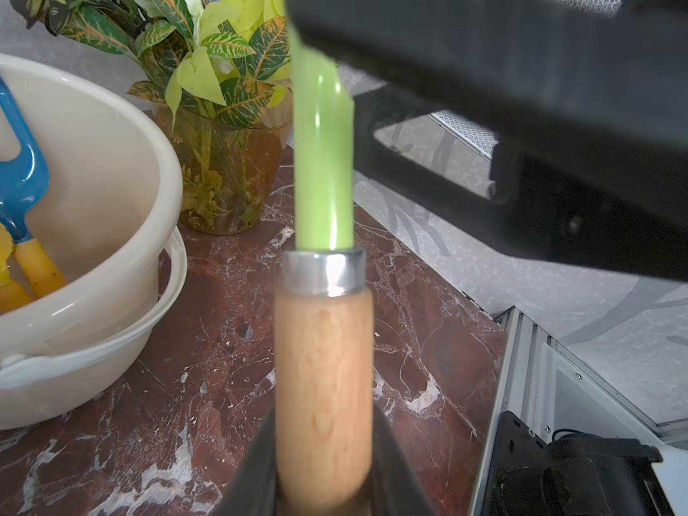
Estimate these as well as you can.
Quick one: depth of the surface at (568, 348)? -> Approx. 56.9 centimeters.
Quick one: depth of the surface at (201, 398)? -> Approx. 27.6 centimeters.
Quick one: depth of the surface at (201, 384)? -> Approx. 28.3 centimeters.
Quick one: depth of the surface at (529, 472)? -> Approx. 32.0 centimeters.
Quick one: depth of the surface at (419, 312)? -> Approx. 47.0 centimeters.
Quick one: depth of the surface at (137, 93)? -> Approx. 22.5 centimeters.
